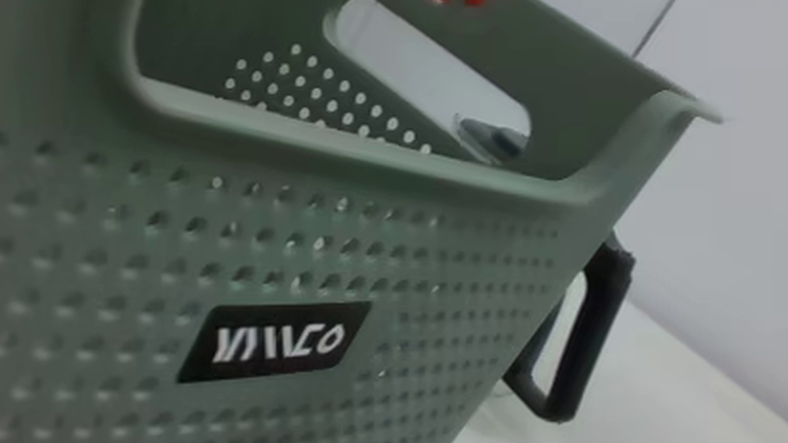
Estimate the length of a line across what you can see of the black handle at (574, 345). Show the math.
Physical span ≈ 8.6 cm
Endpoints: (530, 408), (633, 263)
Span in the image = √((633 − 530)² + (408 − 263)²) = 178 px
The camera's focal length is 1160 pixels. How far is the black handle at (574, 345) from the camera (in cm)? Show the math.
Depth = focal length × physical span ÷ span in the image = 1160 × 8.6 ÷ 178 = 56.0 cm
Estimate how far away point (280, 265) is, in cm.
25.2
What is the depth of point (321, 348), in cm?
28.8
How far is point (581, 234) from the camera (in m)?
0.357
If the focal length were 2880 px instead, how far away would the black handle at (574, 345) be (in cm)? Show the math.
Depth = focal length × physical span ÷ span in the image = 2880 × 8.6 ÷ 178 = 139.1 cm
